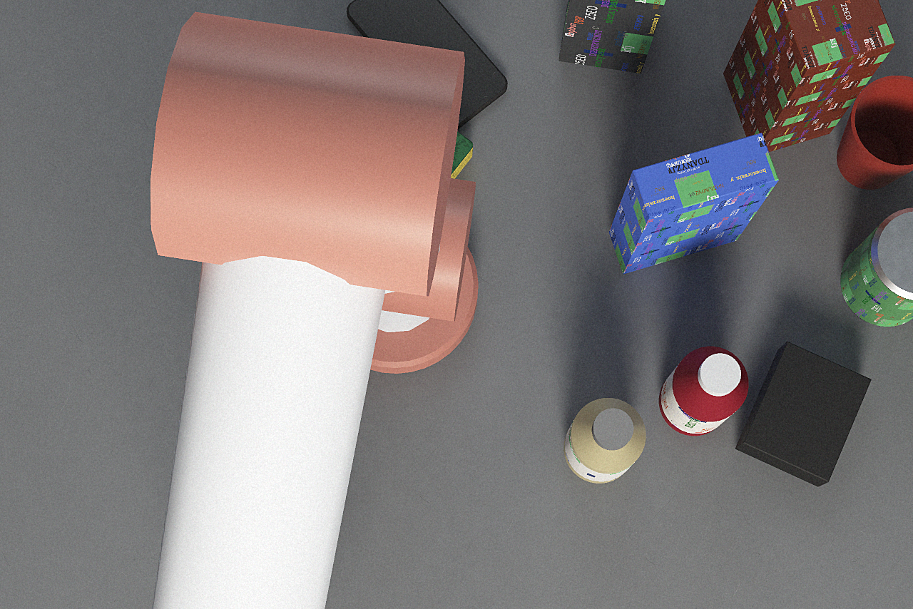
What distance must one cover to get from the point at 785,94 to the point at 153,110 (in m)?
0.527

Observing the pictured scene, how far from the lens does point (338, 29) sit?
4.690ft

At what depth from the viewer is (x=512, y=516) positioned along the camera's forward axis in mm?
1344

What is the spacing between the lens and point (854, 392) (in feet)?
4.353

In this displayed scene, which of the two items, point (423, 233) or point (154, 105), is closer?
point (423, 233)

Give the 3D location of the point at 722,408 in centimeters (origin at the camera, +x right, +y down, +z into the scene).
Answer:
(20.0, 7.9, 125.5)

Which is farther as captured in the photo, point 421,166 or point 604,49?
point 604,49

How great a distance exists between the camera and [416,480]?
1.349 metres

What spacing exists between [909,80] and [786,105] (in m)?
0.117

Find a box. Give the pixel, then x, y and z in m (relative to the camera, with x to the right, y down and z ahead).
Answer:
(691, 202), at (0.171, -0.074, 1.211)

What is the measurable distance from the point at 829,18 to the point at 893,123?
0.684 ft

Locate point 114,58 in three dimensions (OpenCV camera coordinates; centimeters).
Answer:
(-29.2, -21.0, 142.2)

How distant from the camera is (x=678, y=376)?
49.88 inches

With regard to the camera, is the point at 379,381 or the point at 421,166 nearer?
the point at 421,166

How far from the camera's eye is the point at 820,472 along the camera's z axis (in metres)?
1.313

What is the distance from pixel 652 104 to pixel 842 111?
161 mm

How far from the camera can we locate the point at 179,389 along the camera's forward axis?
136.4 cm

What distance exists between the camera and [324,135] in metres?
0.644
